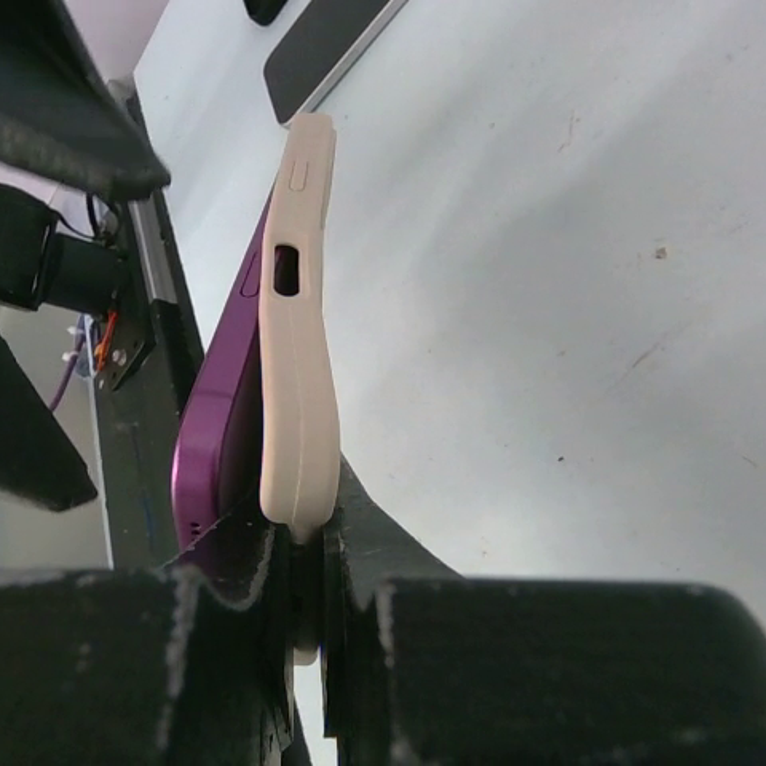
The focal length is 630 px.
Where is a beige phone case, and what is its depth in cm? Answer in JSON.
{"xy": [300, 407], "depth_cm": 9.8}
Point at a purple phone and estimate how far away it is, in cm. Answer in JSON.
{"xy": [216, 463], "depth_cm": 10.0}
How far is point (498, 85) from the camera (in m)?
0.279
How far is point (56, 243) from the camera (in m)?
0.503
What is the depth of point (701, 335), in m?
0.197
